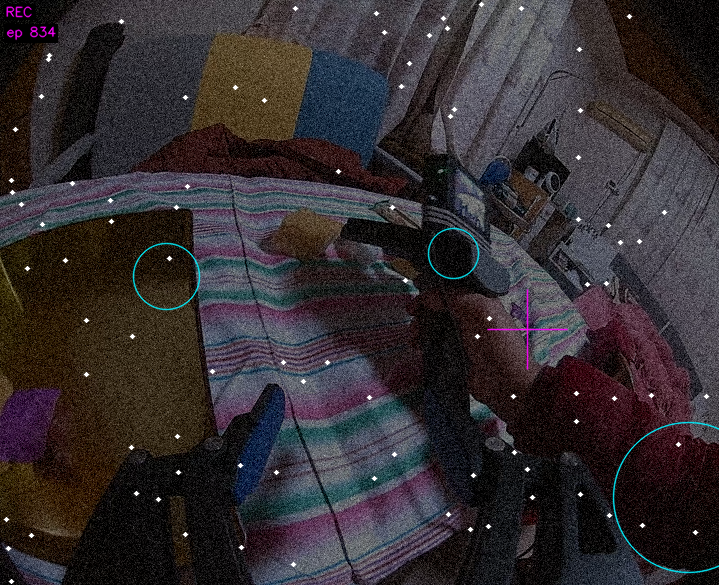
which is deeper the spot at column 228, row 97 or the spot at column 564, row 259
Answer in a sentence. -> Between the spot at column 228, row 97 and the spot at column 564, row 259, the greater distance from the camera belongs to the spot at column 564, row 259.
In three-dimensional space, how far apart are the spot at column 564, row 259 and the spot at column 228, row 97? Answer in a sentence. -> A straight line from the spot at column 564, row 259 to the spot at column 228, row 97 would be 3.009 m long.
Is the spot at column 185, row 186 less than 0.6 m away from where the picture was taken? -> yep
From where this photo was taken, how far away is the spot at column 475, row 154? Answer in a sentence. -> The spot at column 475, row 154 is at a depth of 1.449 m.
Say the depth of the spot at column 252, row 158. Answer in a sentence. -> From the viewpoint of this photo, the spot at column 252, row 158 is 0.537 m away.
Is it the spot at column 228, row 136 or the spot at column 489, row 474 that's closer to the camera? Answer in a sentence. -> Of the spot at column 228, row 136 and the spot at column 489, row 474, nearest the camera position is the spot at column 489, row 474.
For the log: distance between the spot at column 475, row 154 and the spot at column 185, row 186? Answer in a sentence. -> The actual distance between the spot at column 475, row 154 and the spot at column 185, row 186 is close to 1.749 m.
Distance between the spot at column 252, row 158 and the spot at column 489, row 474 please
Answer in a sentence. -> Between the spot at column 252, row 158 and the spot at column 489, row 474, the distance is 0.682 m.
